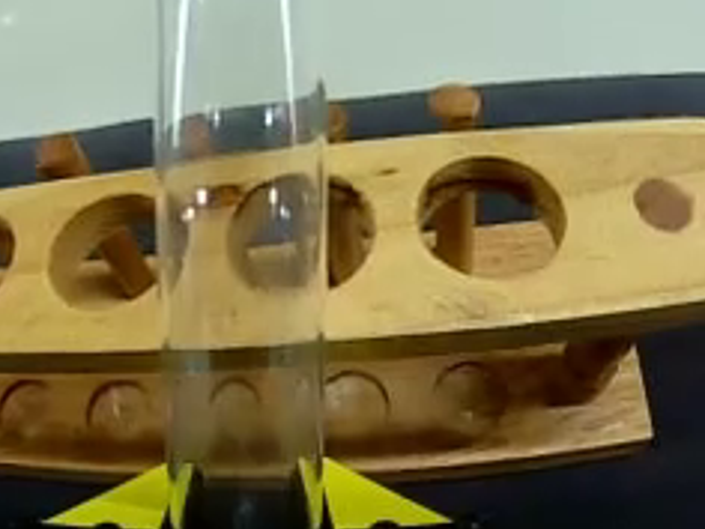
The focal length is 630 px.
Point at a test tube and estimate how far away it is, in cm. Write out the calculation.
Pixel: (240, 261)
Endpoints: (165, 355), (321, 355)
Apparent size = 321 − 165 = 156 px
Real size ≈ 2.1 cm
Distance = focal length × real size ÷ apparent size = 630 × 2.1 ÷ 156 = 8.5 cm
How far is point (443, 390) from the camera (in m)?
0.146
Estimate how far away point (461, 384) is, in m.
0.146
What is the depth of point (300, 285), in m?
0.080
